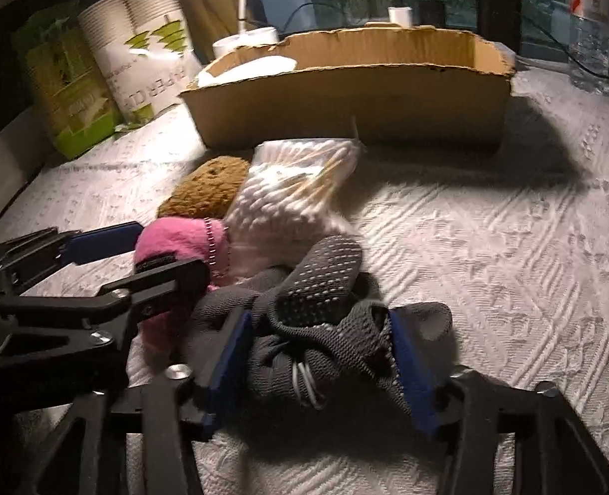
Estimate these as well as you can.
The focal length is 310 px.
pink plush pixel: <179, 236>
